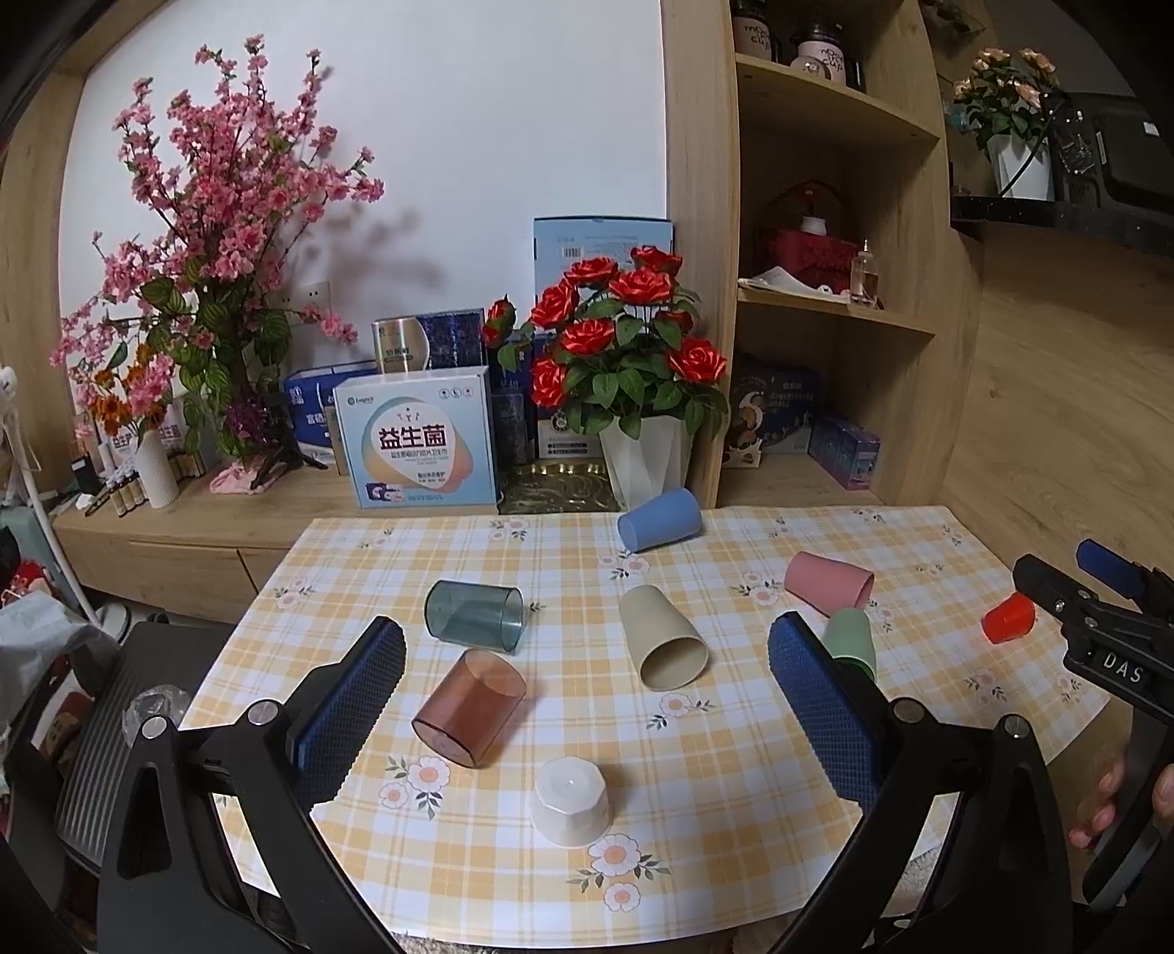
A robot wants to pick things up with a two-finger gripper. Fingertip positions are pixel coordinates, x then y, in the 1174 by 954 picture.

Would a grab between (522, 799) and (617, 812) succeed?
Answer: Yes

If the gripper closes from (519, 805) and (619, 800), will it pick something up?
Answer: Yes

